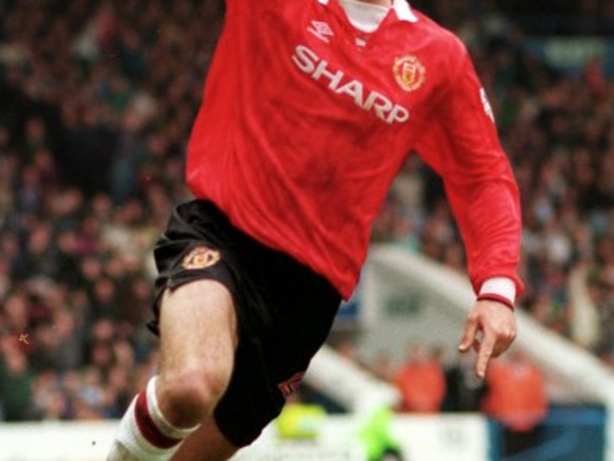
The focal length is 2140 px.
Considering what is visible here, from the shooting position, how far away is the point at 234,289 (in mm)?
7298

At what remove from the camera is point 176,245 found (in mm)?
7423

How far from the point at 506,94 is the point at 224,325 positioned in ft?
83.4

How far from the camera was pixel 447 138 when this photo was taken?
25.6ft

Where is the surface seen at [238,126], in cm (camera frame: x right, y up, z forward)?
(-24, 37, 755)

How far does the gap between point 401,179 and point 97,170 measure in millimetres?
4681

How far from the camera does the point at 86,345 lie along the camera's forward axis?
984 inches

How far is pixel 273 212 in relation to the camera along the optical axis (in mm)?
7415

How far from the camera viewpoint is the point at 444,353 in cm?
2741

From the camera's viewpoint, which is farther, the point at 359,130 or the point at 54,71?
the point at 54,71

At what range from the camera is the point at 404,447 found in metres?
24.3

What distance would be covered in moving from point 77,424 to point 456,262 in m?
8.37

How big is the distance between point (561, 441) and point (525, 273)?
390cm

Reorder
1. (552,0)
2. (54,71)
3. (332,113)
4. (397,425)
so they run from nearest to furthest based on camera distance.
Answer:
1. (332,113)
2. (397,425)
3. (54,71)
4. (552,0)

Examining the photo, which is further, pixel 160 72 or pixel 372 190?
pixel 160 72

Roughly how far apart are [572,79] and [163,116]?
22.9 ft

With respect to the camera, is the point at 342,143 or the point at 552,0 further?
the point at 552,0

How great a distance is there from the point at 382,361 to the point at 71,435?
20.1ft

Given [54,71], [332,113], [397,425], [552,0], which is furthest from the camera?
[552,0]

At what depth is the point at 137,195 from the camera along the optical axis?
94.2 feet

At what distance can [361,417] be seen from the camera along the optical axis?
2387 centimetres

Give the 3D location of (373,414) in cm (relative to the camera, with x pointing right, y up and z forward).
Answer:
(74, -204, 2387)

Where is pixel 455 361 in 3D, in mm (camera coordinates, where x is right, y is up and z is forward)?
(1860, -1641, 26974)
